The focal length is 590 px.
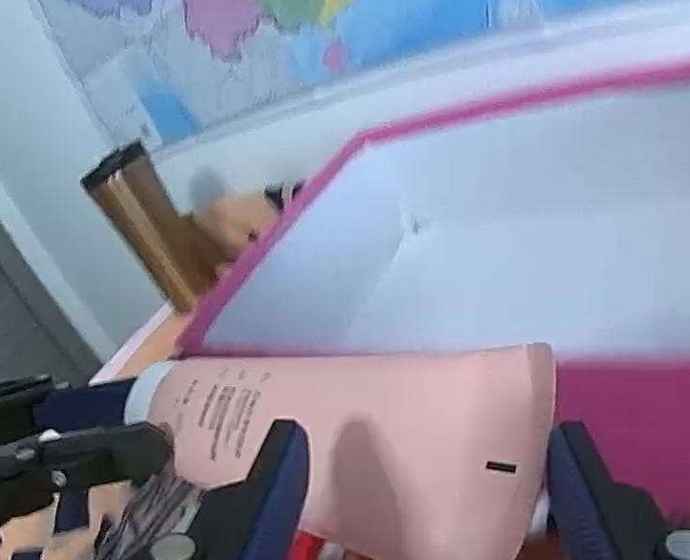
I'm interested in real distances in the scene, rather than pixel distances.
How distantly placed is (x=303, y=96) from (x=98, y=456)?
460 mm

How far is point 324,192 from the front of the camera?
1.458 feet

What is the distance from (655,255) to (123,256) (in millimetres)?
1023

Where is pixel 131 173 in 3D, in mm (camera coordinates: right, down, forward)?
(-229, -112, 590)

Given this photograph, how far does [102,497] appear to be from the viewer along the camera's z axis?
1.425ft

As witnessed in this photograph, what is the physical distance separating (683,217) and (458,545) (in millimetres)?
327

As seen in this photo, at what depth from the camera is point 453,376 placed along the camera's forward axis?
12.7 cm

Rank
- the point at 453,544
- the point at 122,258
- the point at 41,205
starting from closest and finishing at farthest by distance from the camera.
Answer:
the point at 453,544
the point at 122,258
the point at 41,205

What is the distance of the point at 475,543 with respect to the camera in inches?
4.28

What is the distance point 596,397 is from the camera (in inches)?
7.06

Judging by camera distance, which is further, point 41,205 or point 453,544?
point 41,205

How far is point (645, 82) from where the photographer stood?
1.039 ft

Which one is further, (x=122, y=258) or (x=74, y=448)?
(x=122, y=258)

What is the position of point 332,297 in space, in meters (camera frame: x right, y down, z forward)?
(-0.010, 0.013, 0.446)

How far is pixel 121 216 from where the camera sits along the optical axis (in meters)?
0.605

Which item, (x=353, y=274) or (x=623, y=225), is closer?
(x=623, y=225)

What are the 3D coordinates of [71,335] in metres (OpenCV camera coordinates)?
(-0.775, 0.152, 1.526)

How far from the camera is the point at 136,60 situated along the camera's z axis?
0.690m

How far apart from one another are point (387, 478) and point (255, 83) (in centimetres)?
54.0

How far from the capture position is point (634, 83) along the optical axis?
1.052ft

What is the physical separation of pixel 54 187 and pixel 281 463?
1227mm

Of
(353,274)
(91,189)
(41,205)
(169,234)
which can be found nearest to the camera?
(353,274)

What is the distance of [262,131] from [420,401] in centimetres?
55.2
